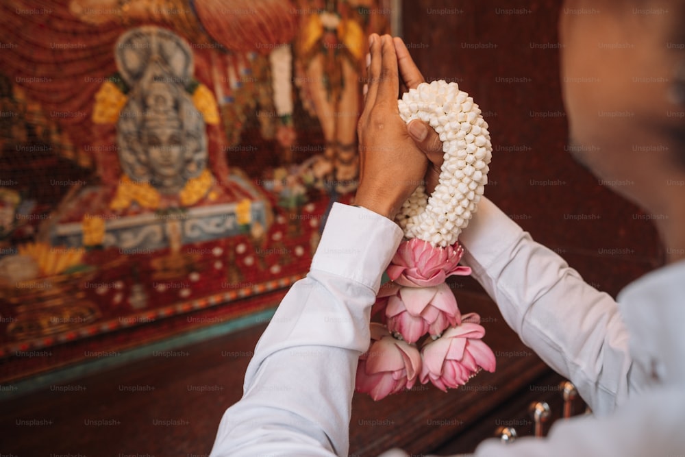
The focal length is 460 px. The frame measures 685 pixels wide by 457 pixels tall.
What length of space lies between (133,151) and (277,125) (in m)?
0.47

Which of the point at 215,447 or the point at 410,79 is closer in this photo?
the point at 215,447

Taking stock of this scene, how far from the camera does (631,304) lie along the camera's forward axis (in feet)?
1.00

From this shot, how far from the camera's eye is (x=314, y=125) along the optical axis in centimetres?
162

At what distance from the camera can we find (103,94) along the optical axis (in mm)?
1167

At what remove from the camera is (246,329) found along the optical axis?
1.51m

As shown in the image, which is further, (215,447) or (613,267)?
(613,267)

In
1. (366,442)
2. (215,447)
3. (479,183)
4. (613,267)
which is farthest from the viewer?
(613,267)

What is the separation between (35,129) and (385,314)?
0.98 meters

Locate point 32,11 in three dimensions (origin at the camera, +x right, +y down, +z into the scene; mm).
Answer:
(-706, -495, 1052)

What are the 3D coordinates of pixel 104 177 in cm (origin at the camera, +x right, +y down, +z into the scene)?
(-61, -13, 119)

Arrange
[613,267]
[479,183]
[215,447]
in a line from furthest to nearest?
[613,267] → [479,183] → [215,447]

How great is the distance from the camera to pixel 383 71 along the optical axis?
0.55 metres

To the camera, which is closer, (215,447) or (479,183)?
(215,447)

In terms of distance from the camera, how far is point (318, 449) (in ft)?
1.25

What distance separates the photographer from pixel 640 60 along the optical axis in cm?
37

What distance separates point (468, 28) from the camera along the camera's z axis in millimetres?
1739

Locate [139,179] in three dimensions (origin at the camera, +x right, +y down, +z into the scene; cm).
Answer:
(-55, -13, 125)

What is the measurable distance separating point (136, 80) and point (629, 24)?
1.16m

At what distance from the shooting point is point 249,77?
143 centimetres

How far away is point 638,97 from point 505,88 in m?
1.40

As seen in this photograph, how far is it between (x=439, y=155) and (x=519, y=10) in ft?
4.49

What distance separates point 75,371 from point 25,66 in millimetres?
746
